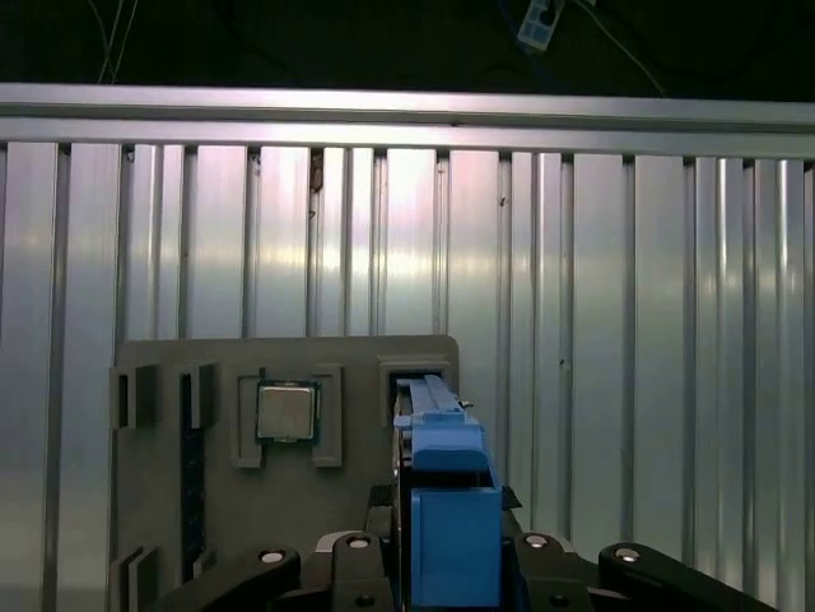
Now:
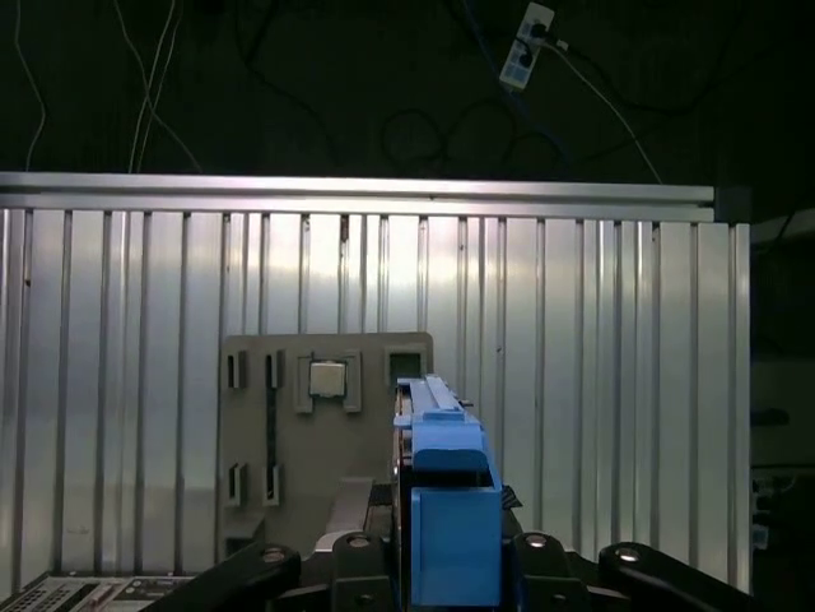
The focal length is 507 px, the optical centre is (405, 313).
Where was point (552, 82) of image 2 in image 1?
[577, 43]
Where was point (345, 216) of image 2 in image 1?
[318, 150]
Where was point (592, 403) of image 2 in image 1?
[712, 449]
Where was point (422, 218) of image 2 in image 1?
[440, 155]
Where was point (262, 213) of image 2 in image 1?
[185, 145]
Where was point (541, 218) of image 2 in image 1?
[630, 155]
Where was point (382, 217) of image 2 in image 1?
[377, 152]
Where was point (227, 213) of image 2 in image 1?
[129, 145]
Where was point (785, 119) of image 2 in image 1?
out of view
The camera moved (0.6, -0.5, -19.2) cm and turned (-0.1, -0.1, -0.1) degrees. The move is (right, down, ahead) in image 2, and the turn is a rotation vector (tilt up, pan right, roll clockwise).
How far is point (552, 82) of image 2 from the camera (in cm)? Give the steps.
In image 1: (577, 43)
Lens distortion: small
Corrected for the turn = (577, 43) rotated by (0.1, 0.1, 0.1) degrees = (579, 42)
Parallax in y = 42 - 82 = -40 px
Pixels from centre = 42 - 313 = -271 px
Depth = (focal length * move down - pixels from centre * move ahead) / parallax = (507 * (-0.5) - (-271) * (-19.2)) / (-40) = (-253.5 - 5203.2) / (-40) = -5456.7 / (-40) = 136.4 cm
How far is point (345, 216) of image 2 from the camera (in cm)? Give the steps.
In image 1: (318, 150)
Lens distortion: small
Corrected for the turn = (318, 150) rotated by (0.1, 0.1, 0.1) degrees = (319, 149)
Parallax in y = 149 - 216 = -67 px
Pixels from centre = 149 - 313 = -164 px
Depth = (focal length * move down - pixels from centre * move ahead) / parallax = (507 * (-0.5) - (-164) * (-19.2)) / (-67) = (-253.5 - 3148.8) / (-67) = -3402.3 / (-67) = 50.8 cm
